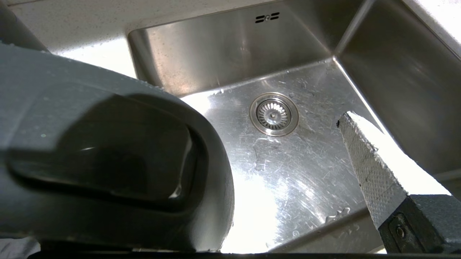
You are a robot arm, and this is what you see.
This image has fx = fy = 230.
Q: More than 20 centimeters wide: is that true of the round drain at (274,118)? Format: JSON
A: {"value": false}
